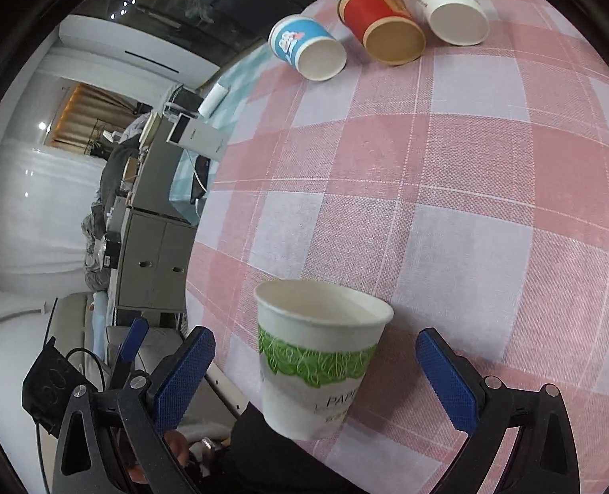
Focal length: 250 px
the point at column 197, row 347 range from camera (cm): 8.7
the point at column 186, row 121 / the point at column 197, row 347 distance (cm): 56.4
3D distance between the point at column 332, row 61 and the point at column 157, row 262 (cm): 105.8
